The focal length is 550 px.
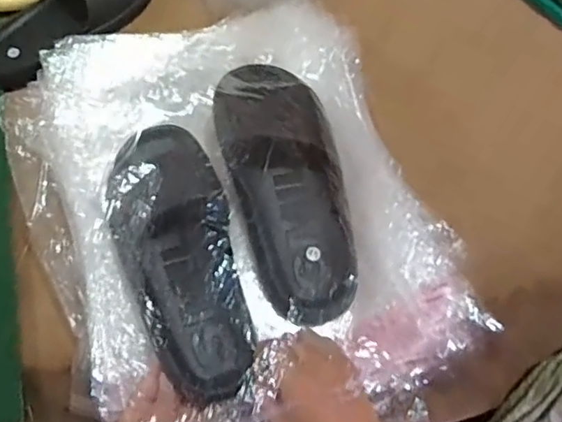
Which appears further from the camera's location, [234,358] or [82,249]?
[82,249]

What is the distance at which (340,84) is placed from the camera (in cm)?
59.4

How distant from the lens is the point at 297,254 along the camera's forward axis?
1.708ft

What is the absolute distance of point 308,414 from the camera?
418 millimetres

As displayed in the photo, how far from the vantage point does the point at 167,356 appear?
47.1cm

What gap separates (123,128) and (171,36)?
13.4 centimetres

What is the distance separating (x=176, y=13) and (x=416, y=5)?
0.298 m

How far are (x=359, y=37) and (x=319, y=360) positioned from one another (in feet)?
1.437

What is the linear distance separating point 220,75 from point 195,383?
13.04 inches

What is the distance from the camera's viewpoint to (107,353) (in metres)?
0.483

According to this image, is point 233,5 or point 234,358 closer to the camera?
point 234,358

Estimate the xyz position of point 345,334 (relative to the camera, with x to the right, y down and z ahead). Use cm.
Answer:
(5.6, 11.0, 50.4)

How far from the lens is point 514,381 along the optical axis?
0.533m

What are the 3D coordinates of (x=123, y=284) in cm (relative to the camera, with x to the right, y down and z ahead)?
(-14.4, 6.6, 49.2)

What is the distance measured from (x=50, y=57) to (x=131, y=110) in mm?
103

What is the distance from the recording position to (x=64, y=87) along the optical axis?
556mm

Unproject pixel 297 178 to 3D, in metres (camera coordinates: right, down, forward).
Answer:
(0.014, -0.032, 0.538)

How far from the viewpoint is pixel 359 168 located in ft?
1.843

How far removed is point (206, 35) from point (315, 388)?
0.408 metres

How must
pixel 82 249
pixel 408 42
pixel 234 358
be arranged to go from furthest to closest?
1. pixel 408 42
2. pixel 82 249
3. pixel 234 358

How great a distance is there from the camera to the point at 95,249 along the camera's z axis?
50.4 cm

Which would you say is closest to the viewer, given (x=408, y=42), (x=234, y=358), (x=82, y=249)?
(x=234, y=358)
